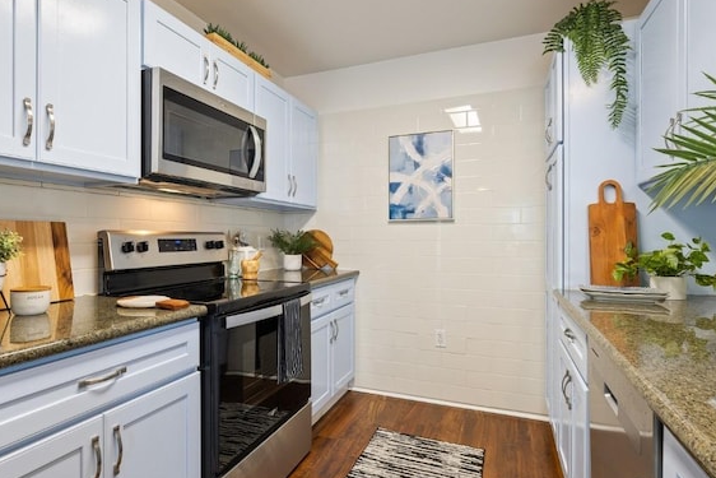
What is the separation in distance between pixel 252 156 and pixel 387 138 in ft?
3.92

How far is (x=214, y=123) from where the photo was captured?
1996 millimetres

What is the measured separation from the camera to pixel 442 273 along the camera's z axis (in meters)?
2.99

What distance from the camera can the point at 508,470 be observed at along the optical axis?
2.14 meters

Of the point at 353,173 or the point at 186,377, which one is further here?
the point at 353,173

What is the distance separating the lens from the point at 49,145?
1.31 m

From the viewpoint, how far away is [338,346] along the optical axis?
2.85 meters

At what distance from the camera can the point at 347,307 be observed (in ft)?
9.89

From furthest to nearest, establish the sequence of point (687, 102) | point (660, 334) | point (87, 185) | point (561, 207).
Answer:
1. point (561, 207)
2. point (87, 185)
3. point (687, 102)
4. point (660, 334)

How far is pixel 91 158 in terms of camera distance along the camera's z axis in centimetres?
145

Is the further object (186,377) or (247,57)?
(247,57)

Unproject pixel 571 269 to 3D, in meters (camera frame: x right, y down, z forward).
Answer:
(1.03, 0.15, 2.07)

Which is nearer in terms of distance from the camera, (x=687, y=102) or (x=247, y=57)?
(x=687, y=102)

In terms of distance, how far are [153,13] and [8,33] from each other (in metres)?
0.63

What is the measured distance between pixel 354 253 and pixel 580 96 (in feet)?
5.85

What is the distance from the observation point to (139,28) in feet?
5.37

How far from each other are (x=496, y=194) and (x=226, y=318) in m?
2.01

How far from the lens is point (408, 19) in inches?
100

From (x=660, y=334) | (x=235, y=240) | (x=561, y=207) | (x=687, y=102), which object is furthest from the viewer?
(x=235, y=240)

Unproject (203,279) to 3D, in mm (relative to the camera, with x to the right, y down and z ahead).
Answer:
(-895, 235, 2360)

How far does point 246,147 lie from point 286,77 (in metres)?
1.44

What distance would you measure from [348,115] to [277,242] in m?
1.13

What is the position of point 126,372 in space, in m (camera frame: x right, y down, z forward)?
(-0.71, 0.41, 1.24)
